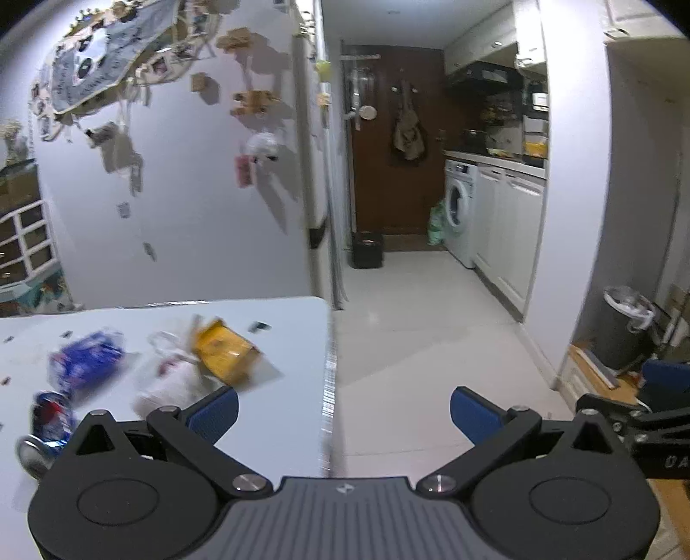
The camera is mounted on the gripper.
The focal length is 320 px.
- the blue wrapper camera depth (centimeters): 34.1
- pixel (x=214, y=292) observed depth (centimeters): 109.4
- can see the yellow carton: yep
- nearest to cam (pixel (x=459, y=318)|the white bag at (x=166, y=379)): white bag at (x=166, y=379)
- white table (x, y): (x=276, y=414)
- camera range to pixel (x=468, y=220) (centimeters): 225.4
